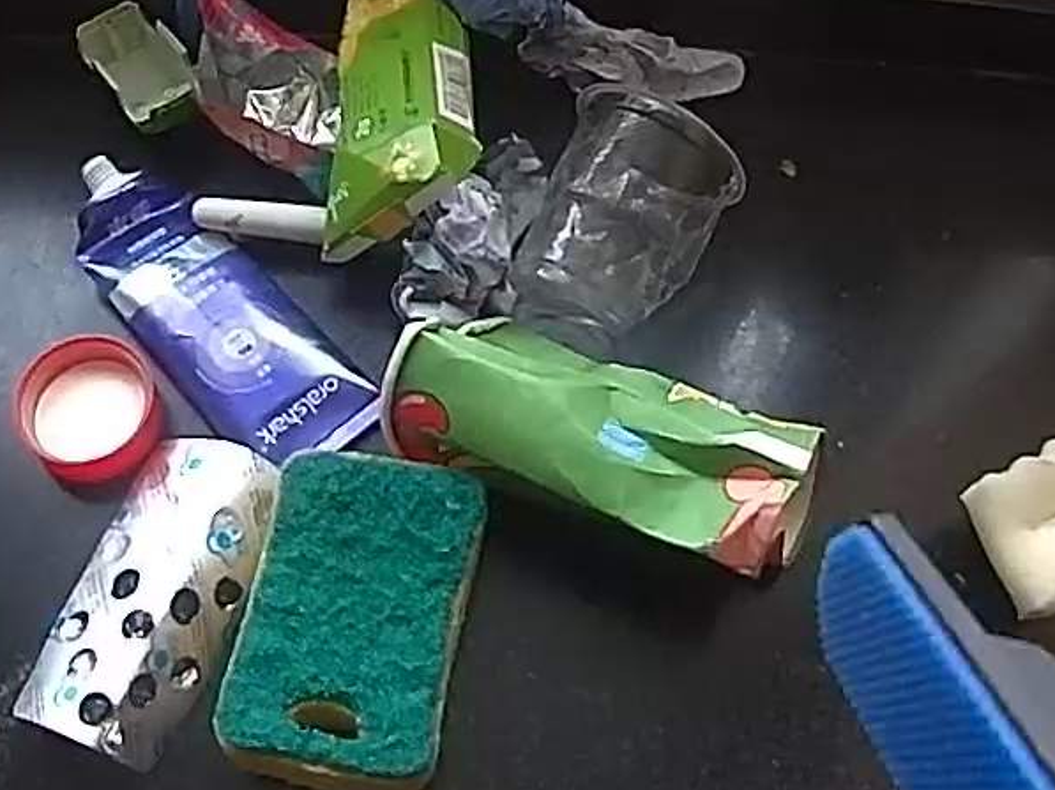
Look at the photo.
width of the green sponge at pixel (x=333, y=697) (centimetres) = 6.0
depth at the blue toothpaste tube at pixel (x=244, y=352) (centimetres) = 36.8
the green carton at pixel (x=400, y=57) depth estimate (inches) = 15.2
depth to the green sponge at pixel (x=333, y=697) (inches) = 11.2
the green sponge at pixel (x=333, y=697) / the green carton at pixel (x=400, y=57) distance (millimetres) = 220
